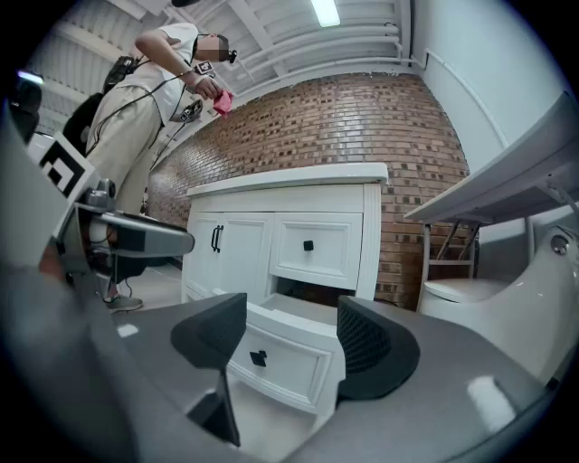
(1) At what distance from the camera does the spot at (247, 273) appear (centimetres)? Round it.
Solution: 50 centimetres
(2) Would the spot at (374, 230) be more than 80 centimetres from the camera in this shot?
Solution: no
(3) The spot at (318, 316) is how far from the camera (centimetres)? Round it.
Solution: 37 centimetres
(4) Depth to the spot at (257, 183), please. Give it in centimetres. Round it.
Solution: 49 centimetres
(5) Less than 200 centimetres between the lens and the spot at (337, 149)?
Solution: yes
